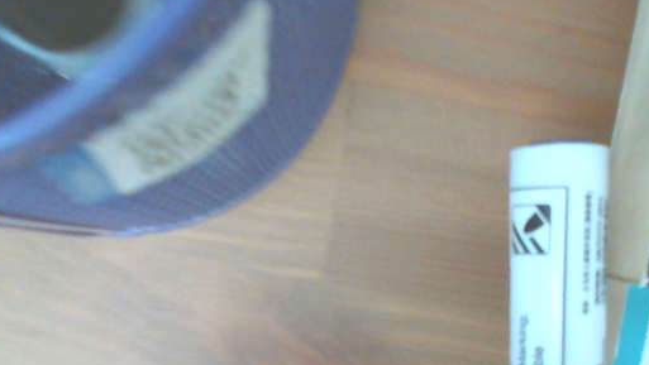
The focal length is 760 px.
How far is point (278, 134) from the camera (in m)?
0.144
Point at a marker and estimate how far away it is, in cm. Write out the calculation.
Location: (559, 347)
Edge pixels: (510, 358), (602, 358)
Span in the image = 602 - 510 = 92 px
Actual span ≈ 1.5 cm
Distance = focal length · actual span / span in the image = 760 · 1.5 / 92 = 12.4 cm
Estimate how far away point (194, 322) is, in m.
0.180
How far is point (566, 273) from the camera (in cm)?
12.6
